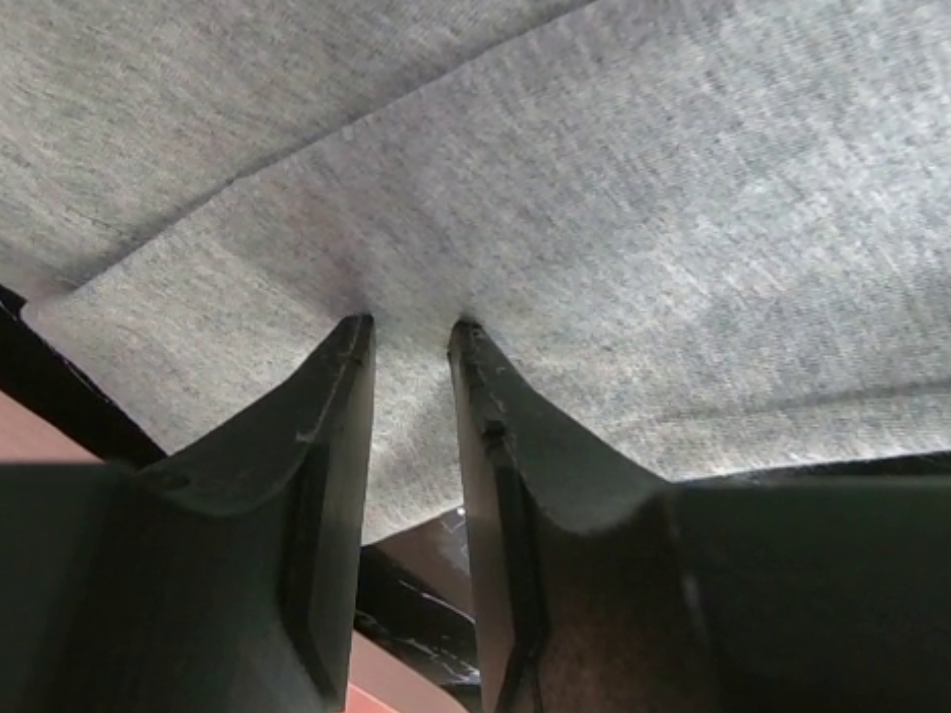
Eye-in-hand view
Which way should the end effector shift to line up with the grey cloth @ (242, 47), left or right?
To bring the tool in line with the grey cloth @ (242, 47), nudge it left.
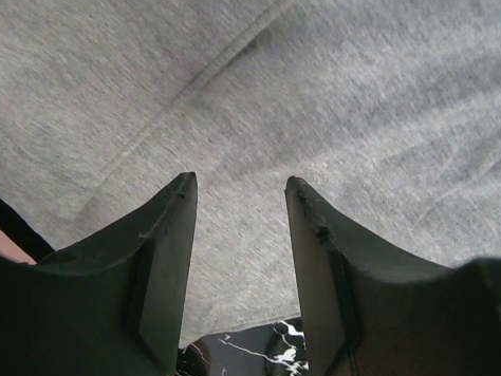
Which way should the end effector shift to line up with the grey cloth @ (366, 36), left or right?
To bring the tool in line with the grey cloth @ (366, 36), nudge it right.
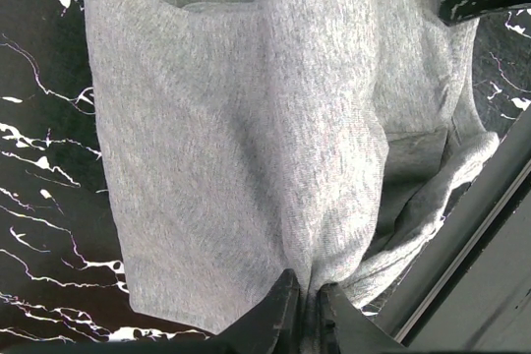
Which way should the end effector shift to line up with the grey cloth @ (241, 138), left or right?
To bring the tool in line with the grey cloth @ (241, 138), nudge it left.
